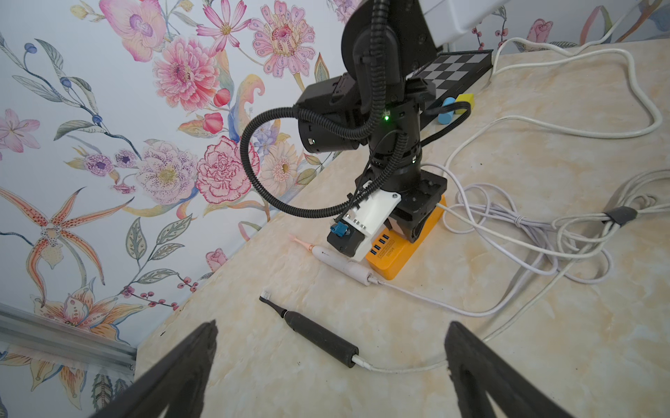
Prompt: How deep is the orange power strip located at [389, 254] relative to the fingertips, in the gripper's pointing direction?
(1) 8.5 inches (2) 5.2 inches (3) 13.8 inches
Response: 1

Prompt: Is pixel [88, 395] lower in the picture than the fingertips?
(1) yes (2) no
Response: 1

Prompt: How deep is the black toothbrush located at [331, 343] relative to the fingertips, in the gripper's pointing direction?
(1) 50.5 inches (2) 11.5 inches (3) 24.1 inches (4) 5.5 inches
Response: 4

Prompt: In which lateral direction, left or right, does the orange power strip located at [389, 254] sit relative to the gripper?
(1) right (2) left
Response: 1

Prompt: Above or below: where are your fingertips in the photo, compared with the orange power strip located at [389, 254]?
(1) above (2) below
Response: 2

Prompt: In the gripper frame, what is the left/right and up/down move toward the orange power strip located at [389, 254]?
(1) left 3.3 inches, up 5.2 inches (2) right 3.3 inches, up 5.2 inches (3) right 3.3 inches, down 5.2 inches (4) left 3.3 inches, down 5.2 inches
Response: 3

